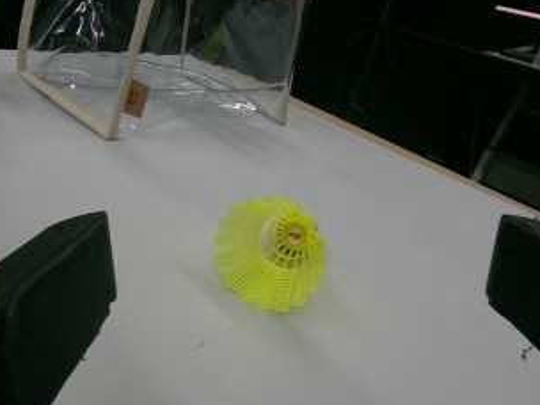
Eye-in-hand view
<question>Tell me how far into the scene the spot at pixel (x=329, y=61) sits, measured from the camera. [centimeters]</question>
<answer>~167.8 cm.</answer>
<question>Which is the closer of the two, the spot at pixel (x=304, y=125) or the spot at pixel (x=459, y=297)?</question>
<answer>The spot at pixel (x=459, y=297).</answer>
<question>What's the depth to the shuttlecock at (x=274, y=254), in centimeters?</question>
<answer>~25.0 cm.</answer>
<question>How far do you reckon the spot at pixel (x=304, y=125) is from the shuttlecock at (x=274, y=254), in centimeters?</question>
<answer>~29.8 cm.</answer>
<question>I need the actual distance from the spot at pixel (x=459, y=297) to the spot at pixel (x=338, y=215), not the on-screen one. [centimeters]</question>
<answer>~11.0 cm.</answer>
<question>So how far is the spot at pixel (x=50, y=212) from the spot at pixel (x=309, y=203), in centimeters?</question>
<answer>~19.7 cm.</answer>
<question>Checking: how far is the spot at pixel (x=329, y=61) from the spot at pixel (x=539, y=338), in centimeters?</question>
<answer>~173.7 cm.</answer>
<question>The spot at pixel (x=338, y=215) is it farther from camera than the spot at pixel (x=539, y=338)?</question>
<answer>Yes.</answer>
